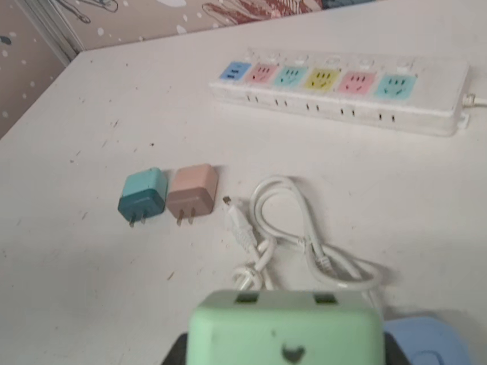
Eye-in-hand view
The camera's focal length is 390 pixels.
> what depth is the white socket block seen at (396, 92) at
381 mm.
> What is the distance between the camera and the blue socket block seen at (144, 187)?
400 mm.
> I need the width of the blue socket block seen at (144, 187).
52 mm.
